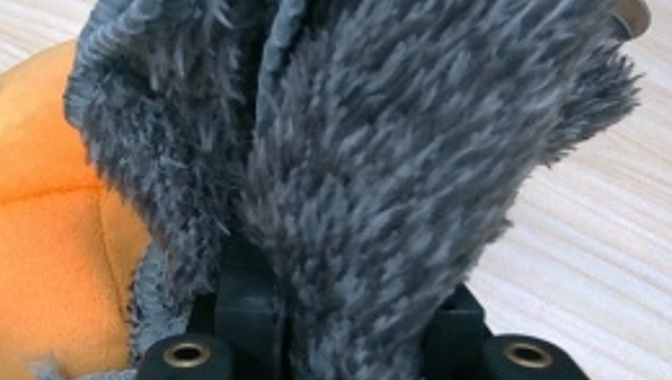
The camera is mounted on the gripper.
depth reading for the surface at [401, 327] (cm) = 7.3
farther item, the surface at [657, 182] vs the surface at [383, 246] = surface at [657, 182]
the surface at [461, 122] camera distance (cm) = 6.9
